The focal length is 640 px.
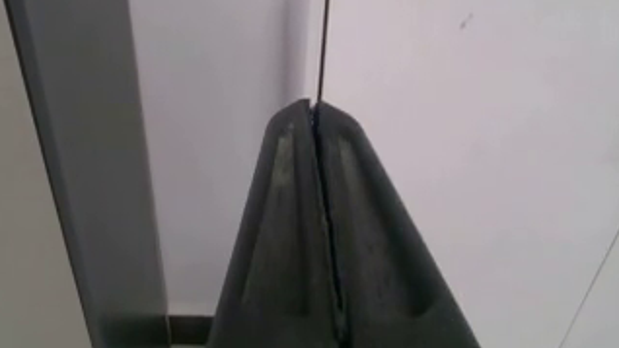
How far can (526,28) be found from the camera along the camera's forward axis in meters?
0.388

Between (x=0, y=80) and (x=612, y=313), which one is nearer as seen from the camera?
(x=0, y=80)

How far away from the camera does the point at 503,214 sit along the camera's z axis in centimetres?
48.4

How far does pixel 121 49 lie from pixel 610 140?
0.421 meters

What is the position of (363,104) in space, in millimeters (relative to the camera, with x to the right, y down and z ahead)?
(32, -45, 411)

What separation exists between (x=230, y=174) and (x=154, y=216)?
12.0 centimetres

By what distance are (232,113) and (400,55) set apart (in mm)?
351

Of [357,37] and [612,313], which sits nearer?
[357,37]

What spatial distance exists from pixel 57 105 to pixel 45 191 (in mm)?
64

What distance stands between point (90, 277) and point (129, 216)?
0.154 m

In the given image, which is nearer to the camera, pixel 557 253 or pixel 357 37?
pixel 357 37

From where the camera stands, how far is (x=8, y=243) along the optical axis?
1.531 feet

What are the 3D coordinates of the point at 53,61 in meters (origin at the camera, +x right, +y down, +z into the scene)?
(-0.168, -0.073, 0.402)

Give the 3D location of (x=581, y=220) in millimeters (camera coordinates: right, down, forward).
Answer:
(199, 34, 492)

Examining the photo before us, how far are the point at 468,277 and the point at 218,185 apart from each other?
353 millimetres

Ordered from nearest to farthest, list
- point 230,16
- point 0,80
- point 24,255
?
point 0,80
point 24,255
point 230,16

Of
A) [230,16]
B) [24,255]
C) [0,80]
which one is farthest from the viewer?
[230,16]

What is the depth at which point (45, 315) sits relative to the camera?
0.523m

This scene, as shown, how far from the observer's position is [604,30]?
1.298ft

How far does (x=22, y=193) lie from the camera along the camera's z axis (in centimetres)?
43.6

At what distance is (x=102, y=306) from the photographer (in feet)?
1.812

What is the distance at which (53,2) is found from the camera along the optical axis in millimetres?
399

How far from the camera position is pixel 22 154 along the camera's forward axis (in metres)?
0.415
